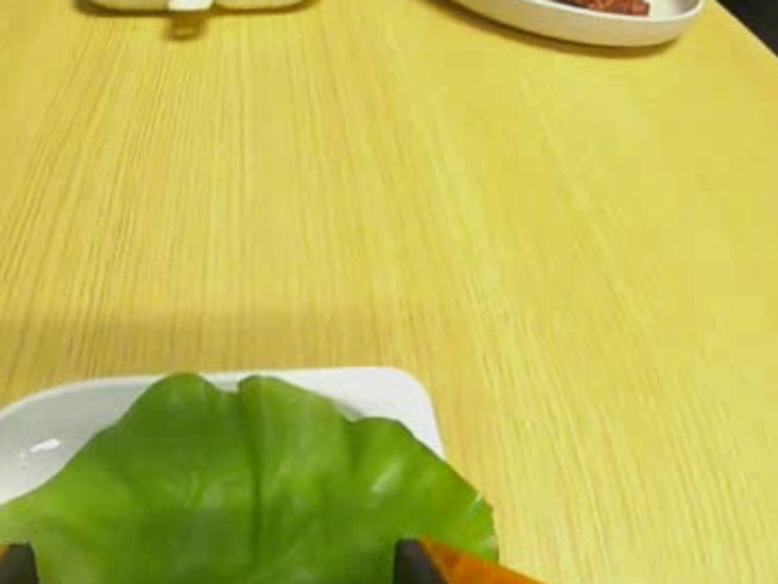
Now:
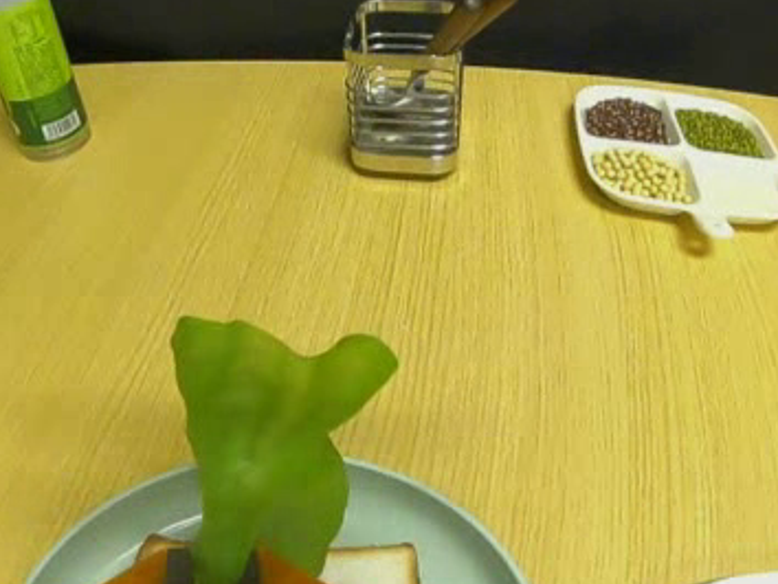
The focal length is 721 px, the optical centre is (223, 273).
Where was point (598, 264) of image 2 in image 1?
[55, 62]
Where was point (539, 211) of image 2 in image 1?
[18, 27]
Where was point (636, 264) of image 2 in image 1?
[99, 56]
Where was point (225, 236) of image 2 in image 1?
out of view
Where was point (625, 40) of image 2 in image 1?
out of view
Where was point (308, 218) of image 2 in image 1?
out of view
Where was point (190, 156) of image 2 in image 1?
out of view
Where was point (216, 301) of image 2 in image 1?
out of view
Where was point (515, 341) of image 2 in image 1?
out of view
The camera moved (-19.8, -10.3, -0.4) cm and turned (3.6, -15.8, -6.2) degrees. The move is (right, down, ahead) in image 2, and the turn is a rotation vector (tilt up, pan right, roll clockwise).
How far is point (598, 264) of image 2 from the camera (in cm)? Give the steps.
In image 1: (55, 62)
Lens distortion: too large to triangulate
Depth by eye ≈ 39.0 cm
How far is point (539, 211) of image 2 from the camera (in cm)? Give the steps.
In image 1: (18, 27)
Lens distortion: too large to triangulate
Depth by eye ≈ 43.5 cm
